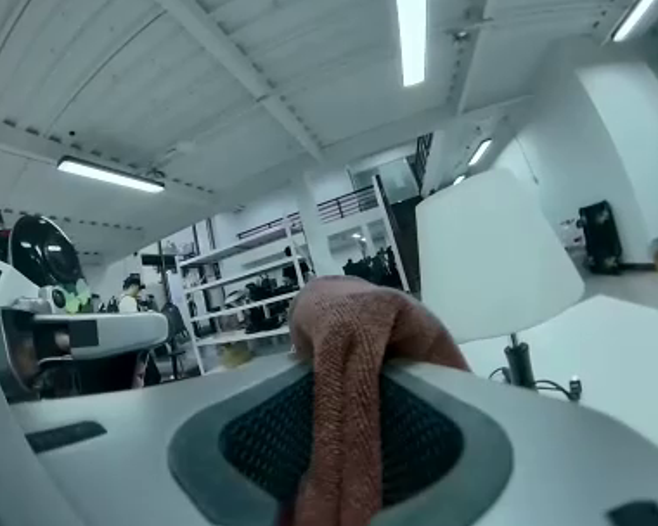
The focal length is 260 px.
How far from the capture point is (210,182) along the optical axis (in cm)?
375.3

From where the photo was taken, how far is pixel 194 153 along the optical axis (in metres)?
2.891

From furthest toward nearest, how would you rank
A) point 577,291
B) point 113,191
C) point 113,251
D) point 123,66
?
point 113,251 → point 113,191 → point 123,66 → point 577,291

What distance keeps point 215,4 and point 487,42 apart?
2.575m

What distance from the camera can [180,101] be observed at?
1.975 m

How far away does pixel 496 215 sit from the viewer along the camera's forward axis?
0.269m

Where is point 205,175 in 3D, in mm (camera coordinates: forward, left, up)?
(3504, 1828, 1237)

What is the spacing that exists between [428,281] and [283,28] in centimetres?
220.4

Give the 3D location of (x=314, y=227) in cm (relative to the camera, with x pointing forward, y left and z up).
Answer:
(365.6, 21.1, 49.8)

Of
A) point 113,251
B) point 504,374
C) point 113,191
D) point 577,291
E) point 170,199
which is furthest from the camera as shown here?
point 113,251

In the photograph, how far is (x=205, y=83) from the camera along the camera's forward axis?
187.7 centimetres

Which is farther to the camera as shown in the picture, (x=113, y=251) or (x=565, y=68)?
(x=113, y=251)

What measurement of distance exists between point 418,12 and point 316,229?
282.7 centimetres

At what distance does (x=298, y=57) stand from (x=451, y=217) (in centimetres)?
235.3

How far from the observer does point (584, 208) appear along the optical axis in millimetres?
2450

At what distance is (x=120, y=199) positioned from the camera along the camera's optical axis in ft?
10.767

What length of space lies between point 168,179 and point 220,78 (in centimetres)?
195.8

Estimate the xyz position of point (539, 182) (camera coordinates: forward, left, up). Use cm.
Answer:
(334.5, -338.8, 120.8)

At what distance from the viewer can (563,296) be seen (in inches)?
8.83

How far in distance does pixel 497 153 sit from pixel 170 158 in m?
5.611

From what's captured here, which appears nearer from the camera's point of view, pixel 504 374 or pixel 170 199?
pixel 504 374

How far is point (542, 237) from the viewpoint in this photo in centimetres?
25.2

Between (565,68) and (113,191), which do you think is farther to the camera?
(113,191)
